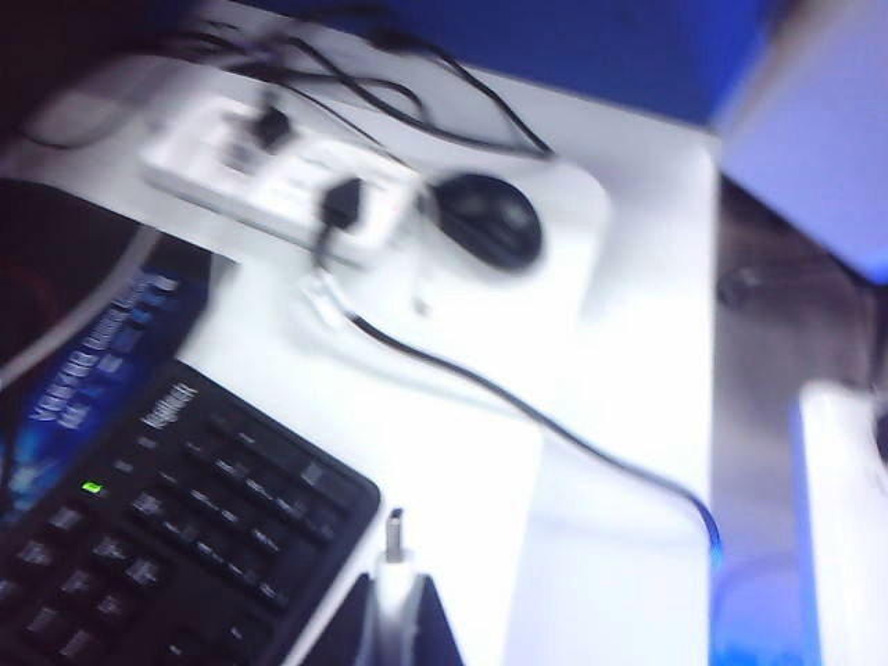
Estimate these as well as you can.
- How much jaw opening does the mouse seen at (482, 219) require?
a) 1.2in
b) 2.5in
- b)
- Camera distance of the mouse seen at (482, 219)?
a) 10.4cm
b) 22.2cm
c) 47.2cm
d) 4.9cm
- c)
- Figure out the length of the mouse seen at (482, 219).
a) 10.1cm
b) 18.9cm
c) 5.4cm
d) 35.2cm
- a)
